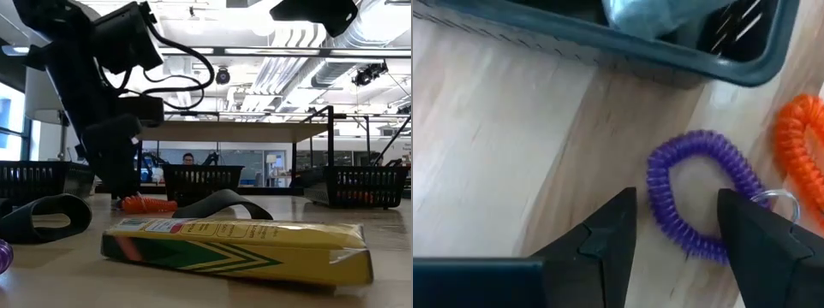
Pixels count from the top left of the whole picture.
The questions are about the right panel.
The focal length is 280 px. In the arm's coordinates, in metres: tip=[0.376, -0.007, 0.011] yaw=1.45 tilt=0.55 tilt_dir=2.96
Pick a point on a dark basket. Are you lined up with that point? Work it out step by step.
Dark basket: pixel (631, 56)
Spot straight below the gripper: (676, 204)
Error right in the picture ≈ -0.016 m
Error up in the picture ≈ 0.030 m
Picture right, in the arm's axes = (cos(yaw), sin(yaw)) = (cos(1.45), sin(1.45)) = (0.121, 0.993)
Picture up, in the arm's axes = (-sin(yaw), cos(yaw)) = (-0.993, 0.121)
Move = error right × picture right + error up × picture up = -0.016 × (0.121, 0.993) + 0.030 × (-0.993, 0.121) = (-0.032, -0.012) m
Target = tip + move = (0.376, -0.007) + (-0.032, -0.012) = (0.344, -0.019) m
Distance to move = √((-0.032)² + (-0.012)²) = 0.034 m
Lined up (within 0.02 m)? 0.034 ≥ 0.02, so no
